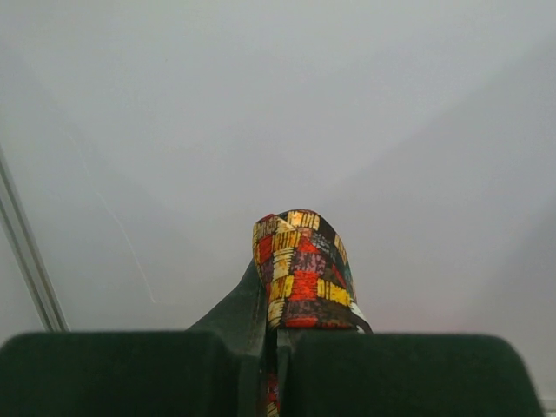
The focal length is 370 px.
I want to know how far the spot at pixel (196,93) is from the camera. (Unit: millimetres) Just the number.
594
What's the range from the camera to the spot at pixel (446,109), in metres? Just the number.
0.568
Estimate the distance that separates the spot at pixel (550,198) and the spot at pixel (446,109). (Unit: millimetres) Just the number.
238
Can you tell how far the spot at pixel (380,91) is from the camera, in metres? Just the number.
0.568
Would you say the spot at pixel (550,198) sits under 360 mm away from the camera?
No
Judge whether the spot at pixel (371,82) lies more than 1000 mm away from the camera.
No
